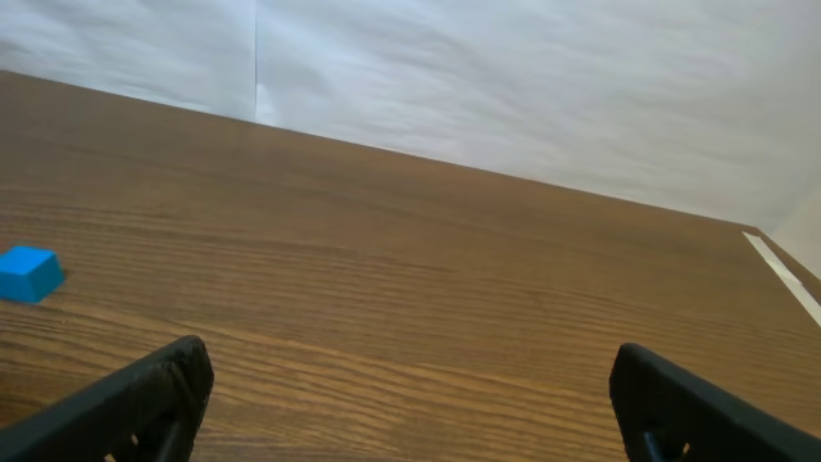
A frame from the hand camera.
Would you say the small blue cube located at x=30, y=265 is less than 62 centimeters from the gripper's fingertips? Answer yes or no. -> yes
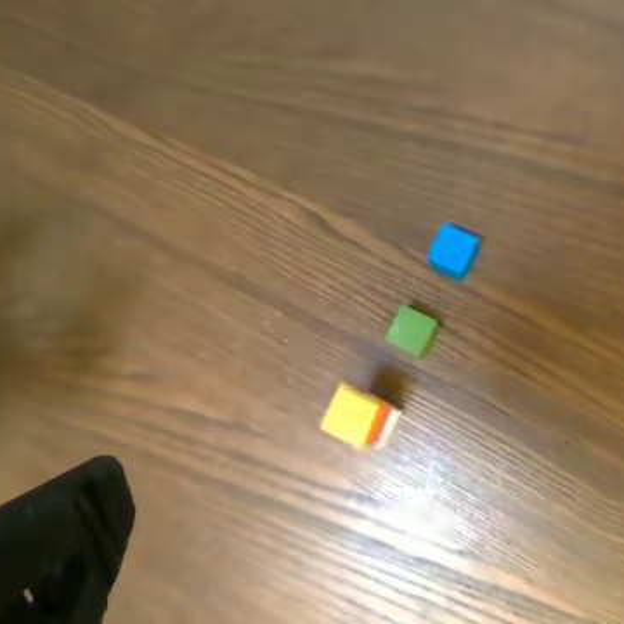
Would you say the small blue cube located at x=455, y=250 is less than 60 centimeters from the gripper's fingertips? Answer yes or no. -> yes
